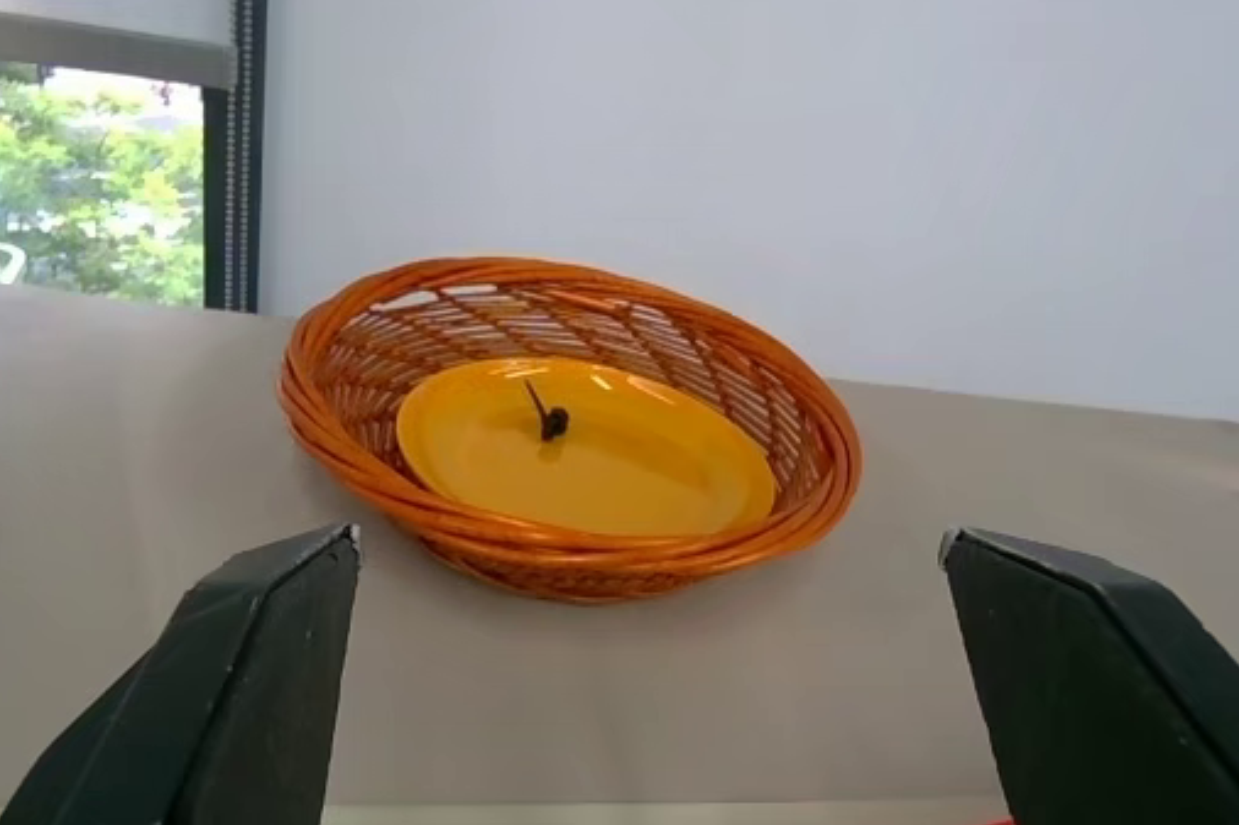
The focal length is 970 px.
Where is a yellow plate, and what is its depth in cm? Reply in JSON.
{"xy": [576, 446], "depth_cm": 50.1}
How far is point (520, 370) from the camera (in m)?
0.506
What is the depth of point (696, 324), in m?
0.514
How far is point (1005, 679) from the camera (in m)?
0.092
